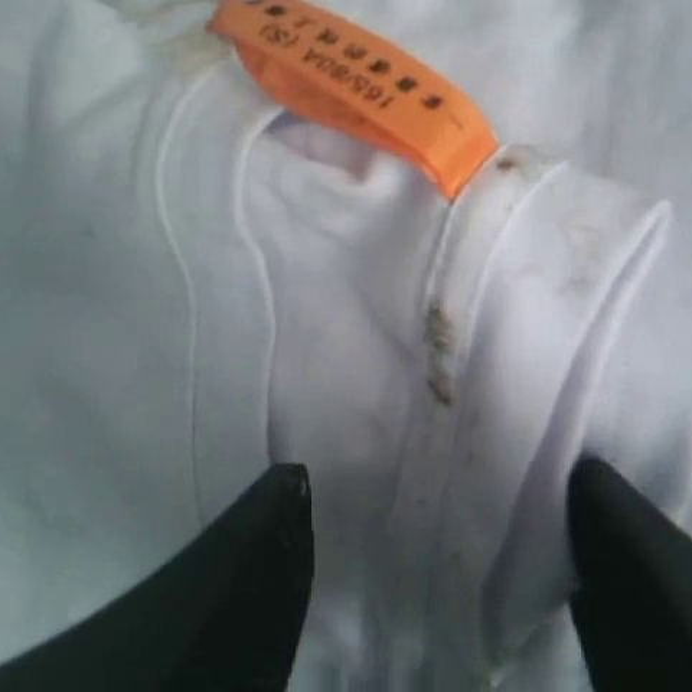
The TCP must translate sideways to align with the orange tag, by 2 cm left.
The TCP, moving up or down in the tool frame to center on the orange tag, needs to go 7 cm up.
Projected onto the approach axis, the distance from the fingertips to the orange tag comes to 3 cm.
